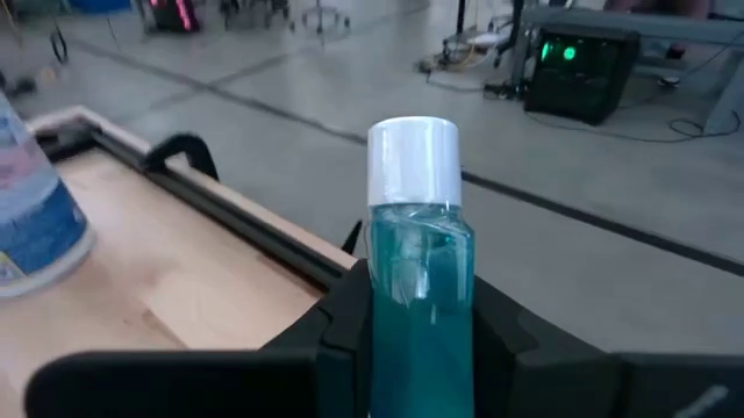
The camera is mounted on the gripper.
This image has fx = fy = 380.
How far are the white-capped blue mouthwash bottle near 422,247 and the white cap near 412,141 from each other in m? No need to be exact. Number only. -> 0.03
Determine whether the white cap is narrower than 0.051 metres. Write 1 for yes and 0 for no. -> 1
